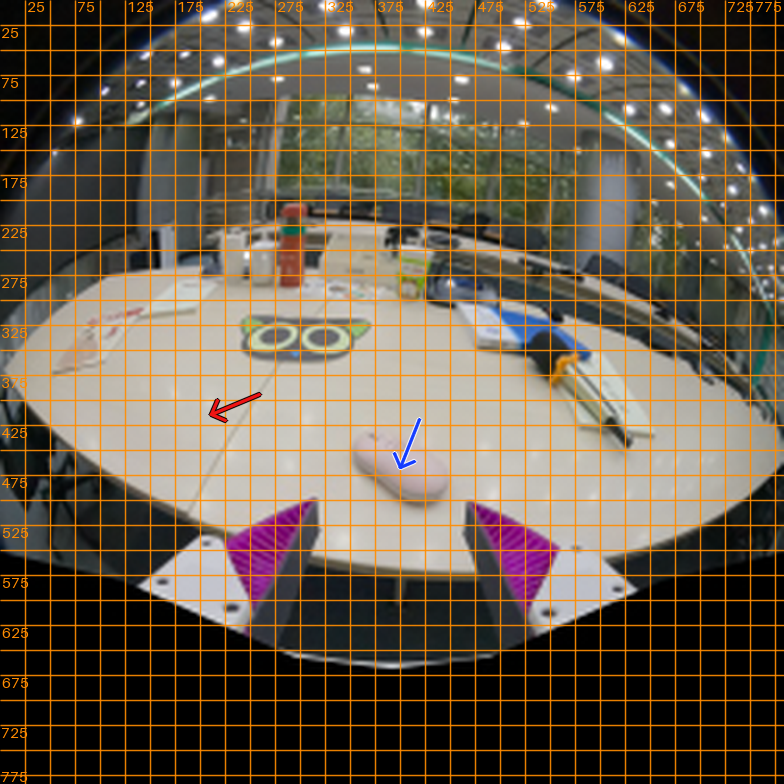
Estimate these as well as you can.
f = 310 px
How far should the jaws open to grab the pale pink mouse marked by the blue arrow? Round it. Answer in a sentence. The pale pink mouse marked by the blue arrow measures 5 cm across.
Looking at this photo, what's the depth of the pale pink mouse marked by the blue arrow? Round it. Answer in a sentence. The pale pink mouse marked by the blue arrow has a depth from the camera of 28 cm.
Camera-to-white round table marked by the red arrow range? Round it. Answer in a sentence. Along the camera's viewing axis, the white round table marked by the red arrow is 33 cm out.
